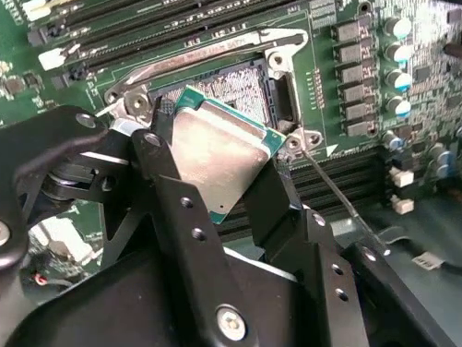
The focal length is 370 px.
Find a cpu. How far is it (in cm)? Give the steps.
Position in the image: (217, 152)
Edges: (173, 118), (252, 180)
Span in the image = √((252 − 173)² + (180 − 118)²) = 100 px
True span ≈ 4.2 cm
Depth = focal length × true span / span in the image = 370 × 4.2 / 100 = 15.5 cm
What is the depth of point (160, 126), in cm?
13.3
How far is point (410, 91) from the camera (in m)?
0.188
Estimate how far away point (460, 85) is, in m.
0.187
